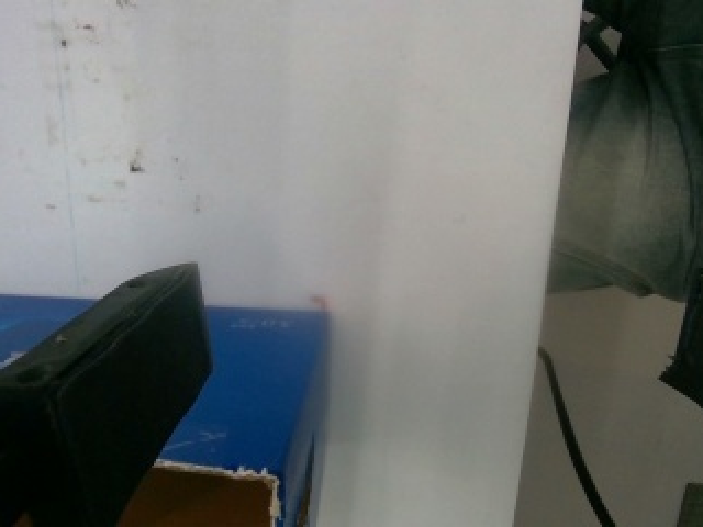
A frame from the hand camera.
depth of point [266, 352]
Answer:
about 0.246 m
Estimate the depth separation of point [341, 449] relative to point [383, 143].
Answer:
about 0.045 m
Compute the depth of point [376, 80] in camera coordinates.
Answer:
about 0.278 m
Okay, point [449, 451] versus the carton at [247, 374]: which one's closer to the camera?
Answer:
the carton at [247, 374]
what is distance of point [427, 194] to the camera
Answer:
about 0.291 m
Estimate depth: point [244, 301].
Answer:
about 0.311 m
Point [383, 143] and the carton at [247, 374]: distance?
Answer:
about 0.154 m
